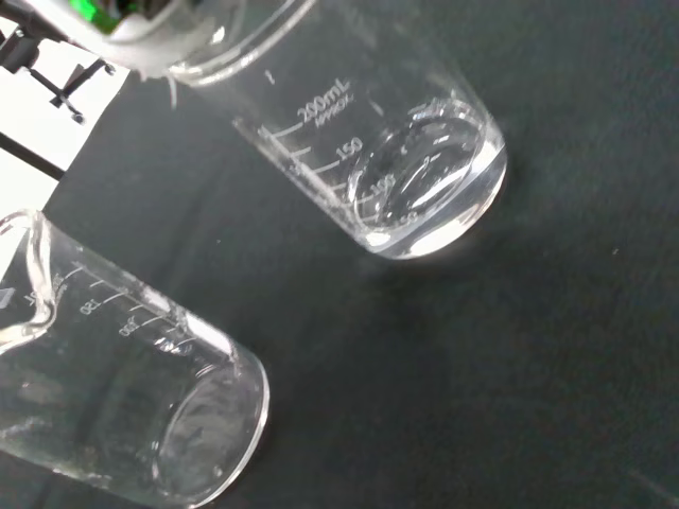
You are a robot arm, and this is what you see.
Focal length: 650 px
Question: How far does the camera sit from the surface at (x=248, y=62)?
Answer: approximately 165 mm

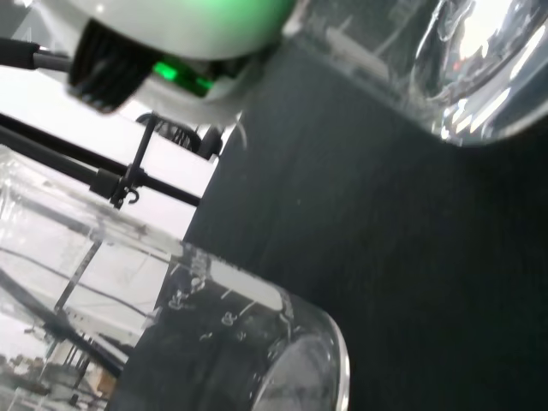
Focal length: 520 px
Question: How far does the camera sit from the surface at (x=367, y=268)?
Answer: approximately 147 mm

